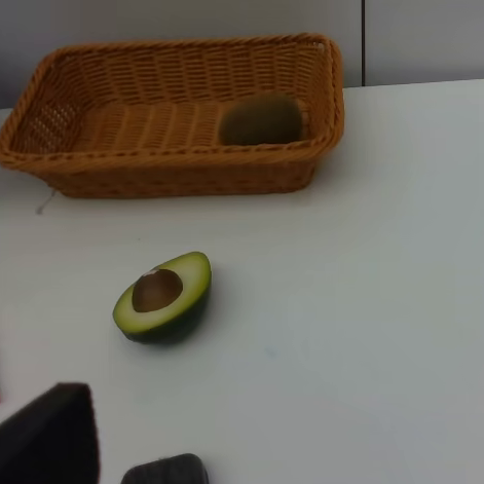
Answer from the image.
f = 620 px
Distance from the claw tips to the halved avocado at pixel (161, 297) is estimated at 33.6 cm.
